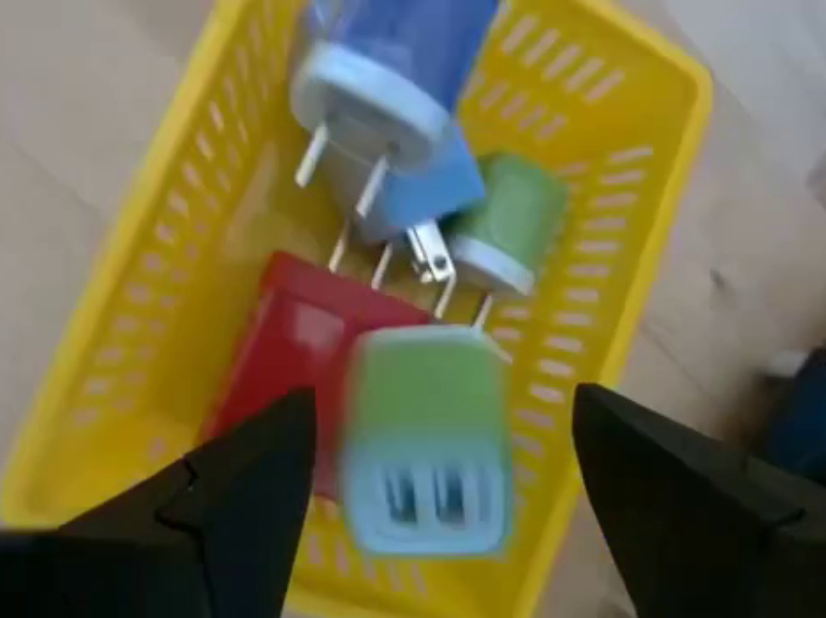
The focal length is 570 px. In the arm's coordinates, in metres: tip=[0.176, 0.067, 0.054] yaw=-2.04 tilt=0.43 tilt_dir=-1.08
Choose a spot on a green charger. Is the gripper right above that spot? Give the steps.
Green charger: at (434, 444)
Spot straight below the gripper: (452, 409)
Offset right in the image ≈ -0.005 m
Offset up in the image ≈ -0.006 m
Image right, in the arm's axes = (cos(yaw), sin(yaw)) = (cos(-2.04), sin(-2.04)) = (-0.452, -0.892)
Image up, in the arm's axes = (-sin(yaw), cos(yaw)) = (0.892, -0.452)
Move = offset right * image right + offset up * image up = -0.005 * (-0.452, -0.892) + (-0.006) * (0.892, -0.452) = (-0.003, 0.007) m
Goal = tip + move = (0.176, 0.067) + (-0.003, 0.007) = (0.173, 0.074) m
Distance to move = sqrt((-0.003)^2 + 0.007^2) = 0.008 m
Lined up (within 0.02 m)? 0.008 < 0.02, so yes
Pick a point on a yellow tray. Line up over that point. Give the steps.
Yellow tray: at (620, 106)
Spot straight below the gripper: (452, 409)
Offset right in the image ≈ 0.061 m
Offset up in the image ≈ 0.075 m
Image right, in the arm's axes = (cos(yaw), sin(yaw)) = (cos(-2.04), sin(-2.04)) = (-0.452, -0.892)
Image up, in the arm's axes = (-sin(yaw), cos(yaw)) = (0.892, -0.452)
Move = offset right * image right + offset up * image up = 0.061 * (-0.452, -0.892) + 0.075 * (0.892, -0.452) = (0.039, -0.088) m
Goal = tip + move = (0.176, 0.067) + (0.039, -0.088) = (0.215, -0.021) m
Distance to move = sqrt(0.039^2 + (-0.088)^2) = 0.096 m
Already lined up (within 0.02 m)? 0.096 >= 0.02, so no
